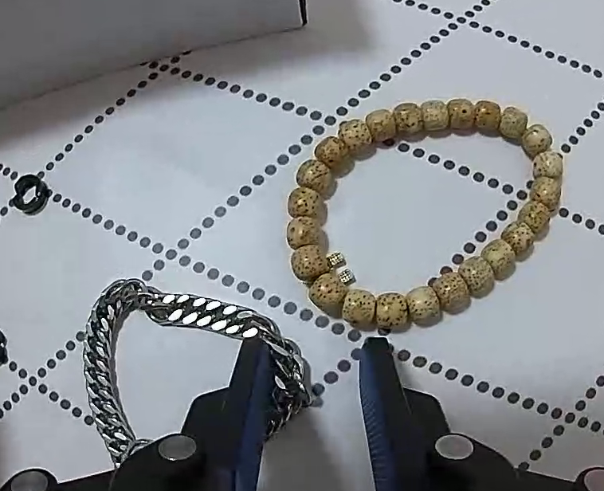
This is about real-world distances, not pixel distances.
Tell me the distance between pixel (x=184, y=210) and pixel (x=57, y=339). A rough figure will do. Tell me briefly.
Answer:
Straight line: 6 centimeters.
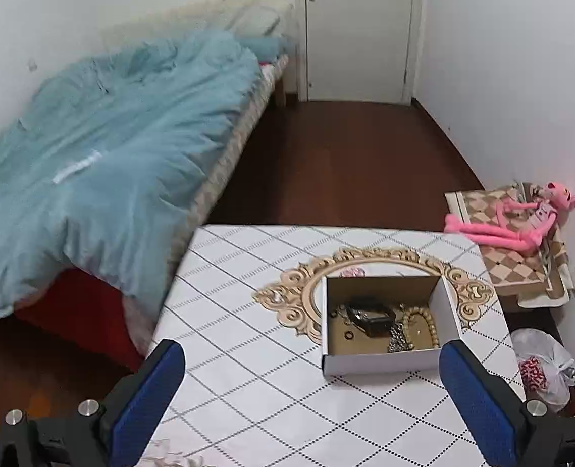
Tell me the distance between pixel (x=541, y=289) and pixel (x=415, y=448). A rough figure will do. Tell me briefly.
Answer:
Straight line: 73 centimeters.
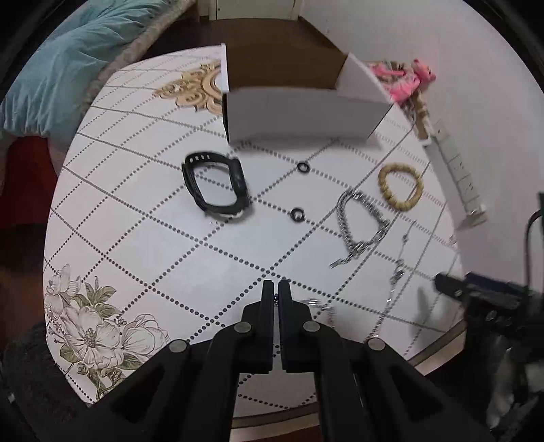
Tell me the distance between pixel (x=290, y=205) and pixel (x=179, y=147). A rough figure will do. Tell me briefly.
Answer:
Straight line: 14 centimeters.
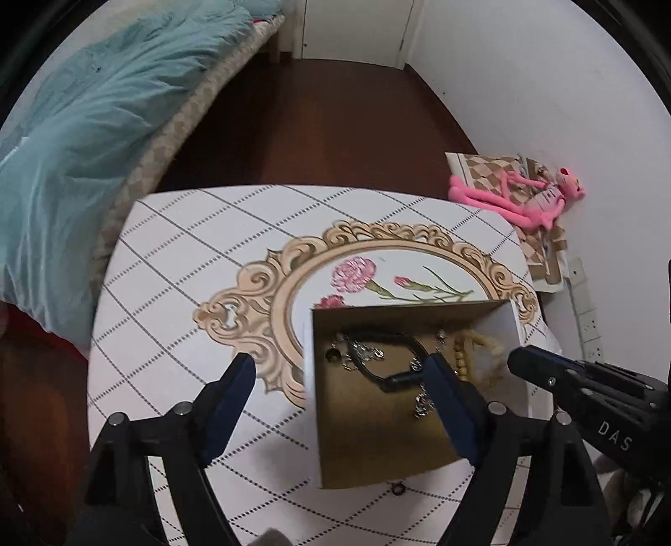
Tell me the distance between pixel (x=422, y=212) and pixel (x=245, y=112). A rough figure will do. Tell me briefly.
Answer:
Straight line: 124 centimeters.
